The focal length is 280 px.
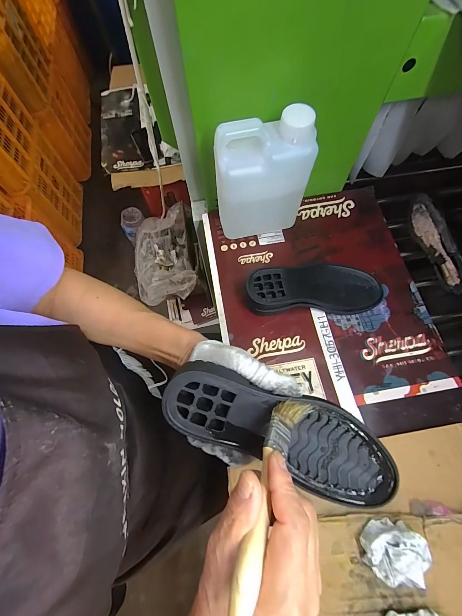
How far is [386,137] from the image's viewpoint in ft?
1.52

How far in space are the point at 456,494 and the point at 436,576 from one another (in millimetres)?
90

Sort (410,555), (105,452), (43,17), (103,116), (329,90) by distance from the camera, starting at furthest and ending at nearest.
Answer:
(43,17) > (103,116) > (329,90) > (410,555) > (105,452)

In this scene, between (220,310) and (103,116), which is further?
(103,116)

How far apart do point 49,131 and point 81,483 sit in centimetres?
167.7

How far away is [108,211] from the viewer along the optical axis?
1.80 metres

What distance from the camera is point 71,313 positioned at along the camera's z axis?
0.31m

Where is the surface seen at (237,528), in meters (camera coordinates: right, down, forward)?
(0.004, 0.135, 0.170)

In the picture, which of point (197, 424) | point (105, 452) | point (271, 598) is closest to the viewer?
point (271, 598)

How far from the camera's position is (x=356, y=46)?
1.061 feet

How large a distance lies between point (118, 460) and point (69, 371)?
0.08 meters

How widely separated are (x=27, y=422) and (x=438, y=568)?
0.45m

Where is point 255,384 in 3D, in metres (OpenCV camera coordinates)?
(0.021, 0.065, 0.238)

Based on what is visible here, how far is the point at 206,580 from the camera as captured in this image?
0.588ft

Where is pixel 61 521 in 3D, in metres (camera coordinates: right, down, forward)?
(-0.100, 0.126, 0.163)

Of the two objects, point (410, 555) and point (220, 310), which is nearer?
point (410, 555)

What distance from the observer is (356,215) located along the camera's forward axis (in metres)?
0.52

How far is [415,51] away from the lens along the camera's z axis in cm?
32.4

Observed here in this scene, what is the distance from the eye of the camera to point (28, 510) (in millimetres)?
158

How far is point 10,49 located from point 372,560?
6.107ft

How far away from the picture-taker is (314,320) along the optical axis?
44.3 cm
